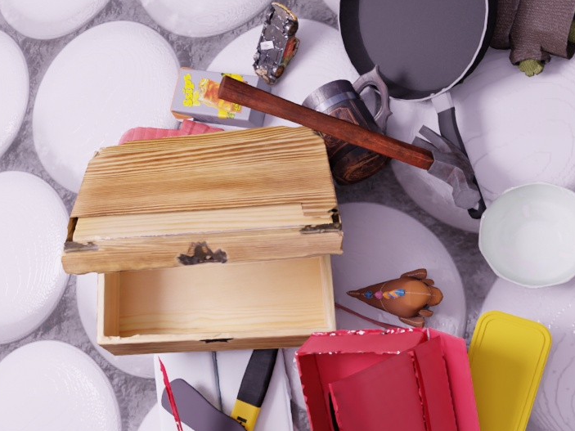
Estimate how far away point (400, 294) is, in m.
0.833
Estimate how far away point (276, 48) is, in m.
0.983
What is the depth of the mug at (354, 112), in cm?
92.8
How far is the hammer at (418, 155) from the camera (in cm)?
83.1
